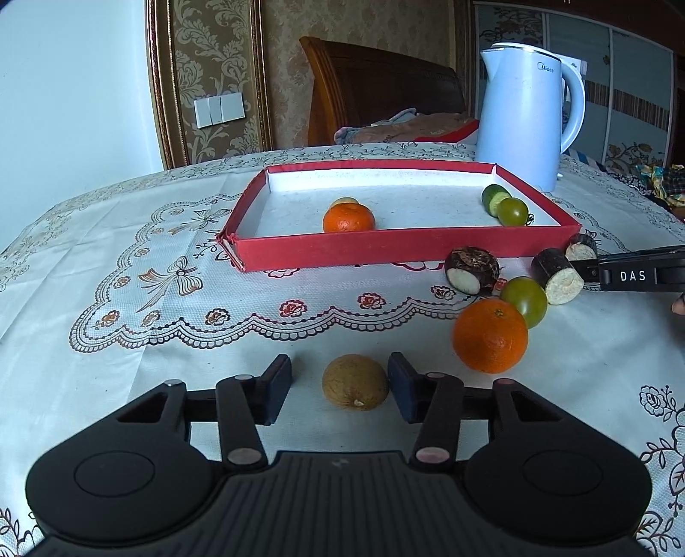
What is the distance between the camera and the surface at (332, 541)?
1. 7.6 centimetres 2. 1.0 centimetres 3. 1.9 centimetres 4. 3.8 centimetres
4. 3.8 centimetres
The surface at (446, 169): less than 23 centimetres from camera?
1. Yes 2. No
2. No
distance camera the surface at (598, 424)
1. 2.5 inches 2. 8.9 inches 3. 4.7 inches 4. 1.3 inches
3. 4.7 inches
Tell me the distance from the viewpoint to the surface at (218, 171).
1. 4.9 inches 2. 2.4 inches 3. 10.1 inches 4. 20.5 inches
4. 20.5 inches
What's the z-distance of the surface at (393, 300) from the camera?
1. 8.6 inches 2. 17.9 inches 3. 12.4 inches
1. 8.6 inches
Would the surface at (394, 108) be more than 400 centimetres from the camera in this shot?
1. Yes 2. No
2. No
